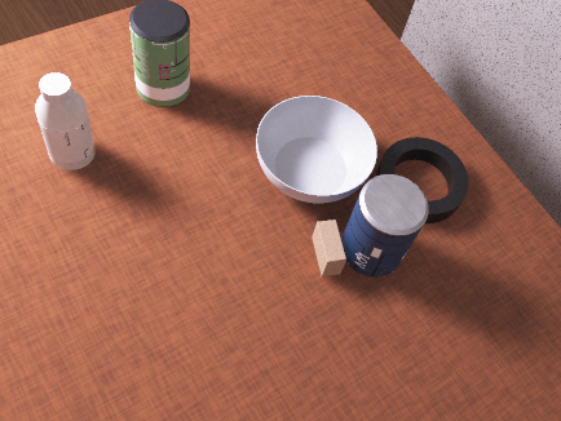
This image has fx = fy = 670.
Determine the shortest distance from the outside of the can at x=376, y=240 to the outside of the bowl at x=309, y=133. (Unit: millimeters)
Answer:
about 21 millimeters
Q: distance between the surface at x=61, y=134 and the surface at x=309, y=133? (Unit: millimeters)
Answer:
about 294 millimeters
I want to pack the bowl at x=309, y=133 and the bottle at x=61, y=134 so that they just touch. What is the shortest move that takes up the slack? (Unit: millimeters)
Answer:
about 184 millimeters
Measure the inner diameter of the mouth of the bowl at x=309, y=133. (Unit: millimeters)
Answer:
about 141 millimeters
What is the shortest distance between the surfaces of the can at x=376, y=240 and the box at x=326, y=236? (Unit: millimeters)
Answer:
about 7 millimeters
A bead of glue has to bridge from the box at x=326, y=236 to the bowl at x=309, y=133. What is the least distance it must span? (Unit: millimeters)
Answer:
about 25 millimeters
